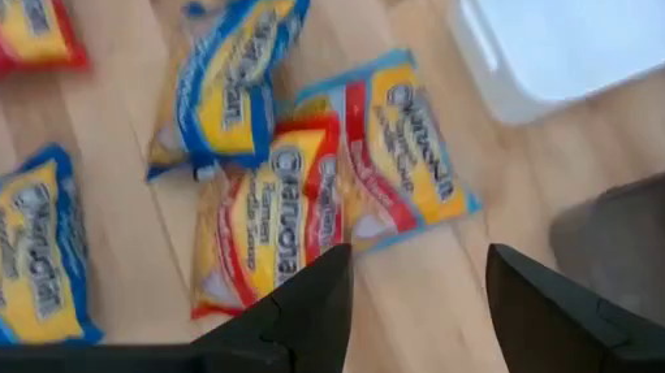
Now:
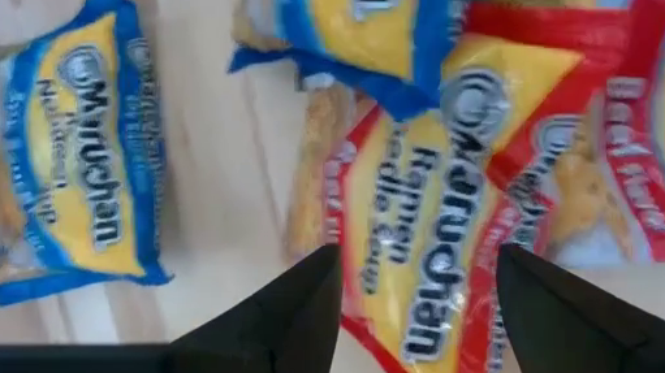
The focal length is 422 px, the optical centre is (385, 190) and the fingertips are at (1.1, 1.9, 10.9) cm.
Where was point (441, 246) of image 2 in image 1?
[286, 228]
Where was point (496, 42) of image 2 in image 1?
[291, 132]
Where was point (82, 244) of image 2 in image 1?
[27, 318]
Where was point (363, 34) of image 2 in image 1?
[229, 135]
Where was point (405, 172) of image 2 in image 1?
[260, 195]
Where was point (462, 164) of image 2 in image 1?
[288, 186]
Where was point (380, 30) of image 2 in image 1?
[237, 132]
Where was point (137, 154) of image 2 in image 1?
[71, 250]
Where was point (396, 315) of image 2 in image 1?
[270, 271]
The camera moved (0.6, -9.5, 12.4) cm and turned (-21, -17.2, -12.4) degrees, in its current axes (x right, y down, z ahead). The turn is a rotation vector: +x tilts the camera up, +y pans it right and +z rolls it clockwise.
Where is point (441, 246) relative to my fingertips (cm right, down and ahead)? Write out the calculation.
Match in image 1: (286, 228)
Lens distortion: small
Without the rotation = (286, 228) rotated by (21, 17.2, 12.4) degrees = (425, 62)
Shift in y = 62 - 246 = -184 px
Pixels from centre = 62 - 190 = -128 px
Depth = (focal length · move down - pixels from centre · move ahead) / shift = (422 · (-9.5) - (-128) · 12.4) / (-184) = (-4009 - (-1587.2)) / (-184) = -2421.8 / (-184) = 13.2 cm
Right of the camera = (x - centre x) · depth / focal length = (441 - 385) · 13.2 / 422 = 1.8 cm
Down from the camera = (y - centre y) · depth / focal length = (246 - 190) · 13.2 / 422 = 1.8 cm
Offset = (right, down, depth) - fingertips = (1.8, 1.8, 13.2) - (1.1, 1.9, 10.9) = (0.7, -0.1, 2.3) cm
Between the fingers? no
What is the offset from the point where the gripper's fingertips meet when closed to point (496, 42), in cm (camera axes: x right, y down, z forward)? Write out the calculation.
Match in image 1: (291, 132)
Lens distortion: small
Without the rotation = (291, 132) rotated by (21, 17.2, 12.4) degrees = (451, -47)
Shift in y = -47 - 42 = -89 px
Pixels from centre = -47 - 190 = -237 px
Depth = (focal length · move down - pixels from centre · move ahead) / shift = (422 · (-9.5) - (-237) · 12.4) / (-89) = (-4009 - (-2938.8)) / (-89) = -1070.2 / (-89) = 12.0 cm
Right of the camera = (x - centre x) · depth / focal length = (496 - 385) · 12.0 / 422 = 3.2 cm
Down from the camera = (y - centre y) · depth / focal length = (42 - 190) · 12.0 / 422 = -4.2 cm
Offset = (right, down, depth) - fingertips = (3.2, -4.2, 12.0) - (1.1, 1.9, 10.9) = (2.1, -6.1, 1.1) cm
Between the fingers? no
